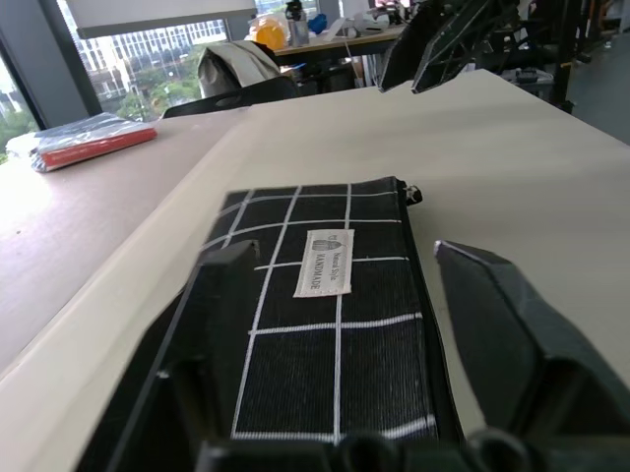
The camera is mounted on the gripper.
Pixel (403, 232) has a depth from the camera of 229 mm.
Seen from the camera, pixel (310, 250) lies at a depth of 227 mm.
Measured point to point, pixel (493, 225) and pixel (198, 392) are 220 mm apart.
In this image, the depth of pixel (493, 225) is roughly 242 mm.
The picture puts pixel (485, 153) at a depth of 336 mm.
